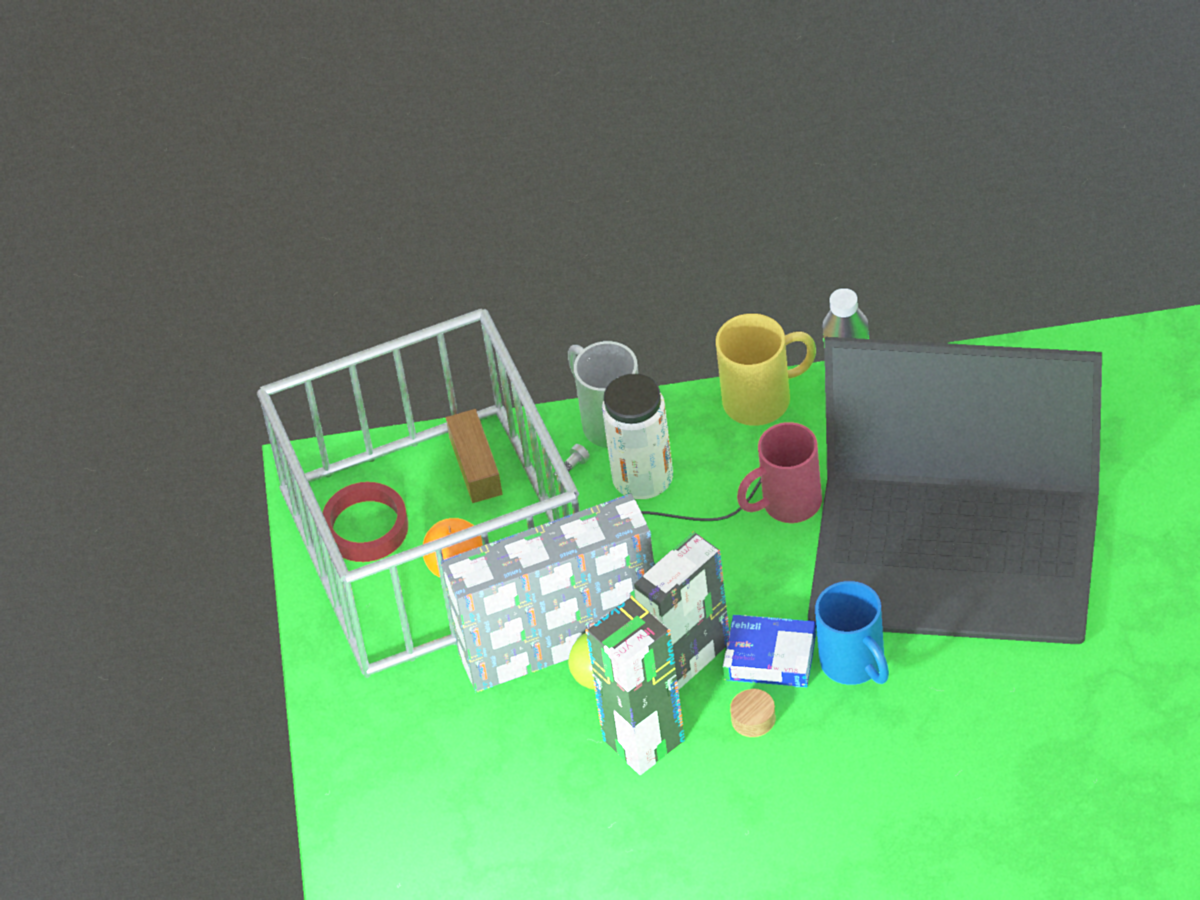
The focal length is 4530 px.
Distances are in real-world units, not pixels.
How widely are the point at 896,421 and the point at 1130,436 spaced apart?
27.7 cm

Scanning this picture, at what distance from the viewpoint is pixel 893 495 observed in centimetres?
503.4

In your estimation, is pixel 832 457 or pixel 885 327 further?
pixel 885 327

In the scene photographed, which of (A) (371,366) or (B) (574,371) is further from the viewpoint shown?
(A) (371,366)

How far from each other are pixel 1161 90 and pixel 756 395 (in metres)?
1.518

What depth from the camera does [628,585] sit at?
16.040 feet

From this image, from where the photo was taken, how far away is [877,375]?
16.293 ft

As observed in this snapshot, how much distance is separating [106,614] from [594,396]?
1.171 meters

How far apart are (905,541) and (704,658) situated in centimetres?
26.7

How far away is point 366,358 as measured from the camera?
5006 mm

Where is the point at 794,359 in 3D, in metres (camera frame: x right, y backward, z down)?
(0.265, -6.155, -0.123)

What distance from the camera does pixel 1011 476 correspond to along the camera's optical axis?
5.015 m

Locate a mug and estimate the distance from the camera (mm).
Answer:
(757, 368), 5048 mm

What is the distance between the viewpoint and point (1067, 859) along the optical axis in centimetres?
473.3

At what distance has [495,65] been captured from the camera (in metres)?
6.543

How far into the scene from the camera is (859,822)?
4.785 metres

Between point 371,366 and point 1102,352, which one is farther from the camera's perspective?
point 371,366

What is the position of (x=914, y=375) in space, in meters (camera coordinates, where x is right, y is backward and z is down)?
(0.345, -4.958, -0.082)
